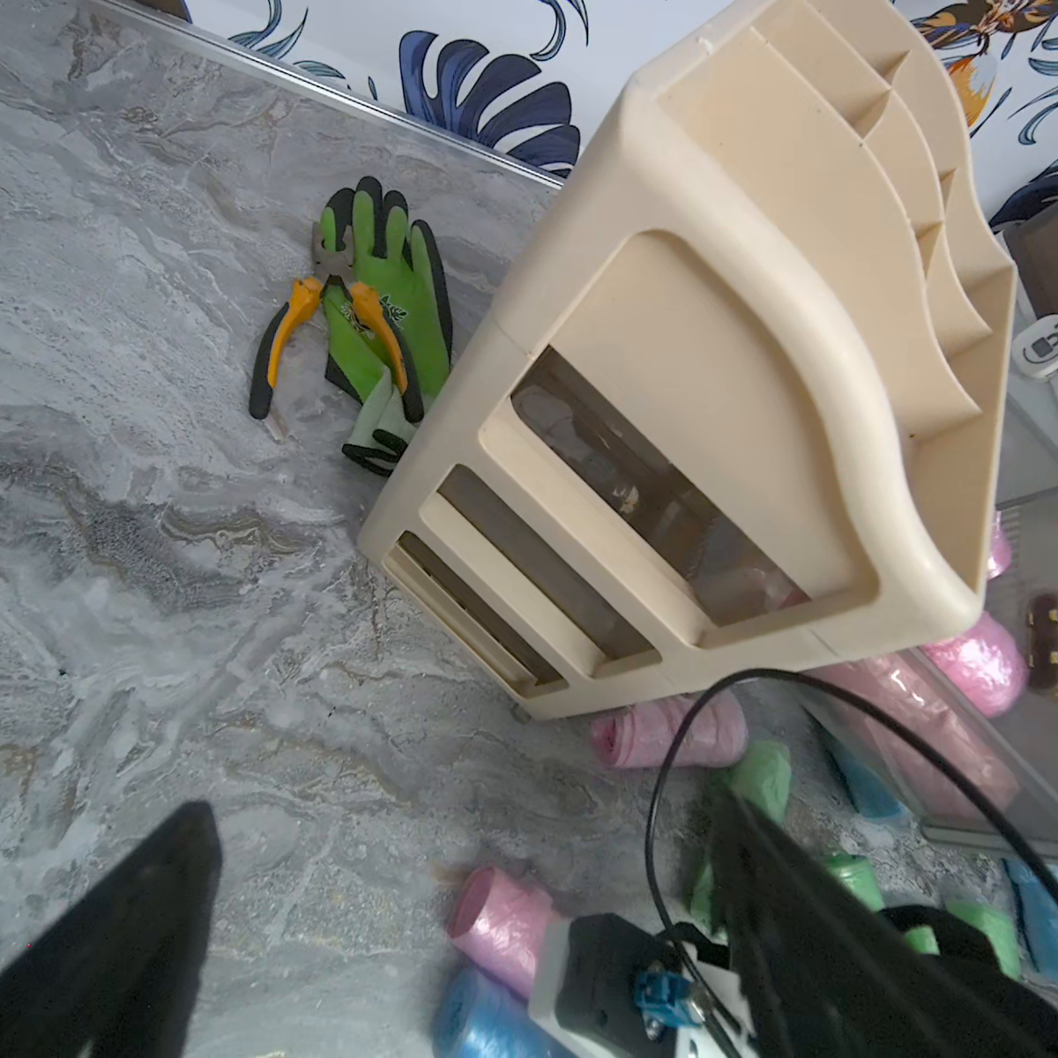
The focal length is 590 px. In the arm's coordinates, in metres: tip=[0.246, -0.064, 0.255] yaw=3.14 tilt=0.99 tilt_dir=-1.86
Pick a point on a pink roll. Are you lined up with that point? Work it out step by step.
Pink roll: pixel (503, 912)
Spot straight below the gripper: (280, 821)
Error right in the image ≈ 0.110 m
Error up in the image ≈ -0.039 m
Image right, in the arm's axes = (cos(yaw), sin(yaw)) = (cos(3.14), sin(3.14)) = (-1.000, 0.002)
Image up, in the arm's axes = (-sin(yaw), cos(yaw)) = (-0.002, -1.000)
Move = error right × image right + error up × image up = 0.110 × (-1.000, 0.002) + (-0.039) × (-0.002, -1.000) = (-0.110, 0.039) m
Target = tip + move = (0.246, -0.064) + (-0.110, 0.039) = (0.136, -0.025) m
Length of the move = √((-0.110)² + 0.039²) = 0.117 m
Lined up (within 0.02 m)? 0.117 ≥ 0.02, so no
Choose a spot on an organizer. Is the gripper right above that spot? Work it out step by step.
Organizer: pixel (644, 409)
Spot straight below the gripper: (280, 821)
Error right in the image ≈ 0.067 m
Error up in the image ≈ 0.107 m
Image right, in the arm's axes = (cos(yaw), sin(yaw)) = (cos(3.14), sin(3.14)) = (-1.000, 0.002)
Image up, in the arm's axes = (-sin(yaw), cos(yaw)) = (-0.002, -1.000)
Move = error right × image right + error up × image up = 0.067 × (-1.000, 0.002) + 0.107 × (-0.002, -1.000) = (-0.067, -0.107) m
Target = tip + move = (0.246, -0.064) + (-0.067, -0.107) = (0.179, -0.171) m
Length of the move = √((-0.067)² + (-0.107)²) = 0.126 m
Lined up (within 0.02 m)? 0.126 ≥ 0.02, so no
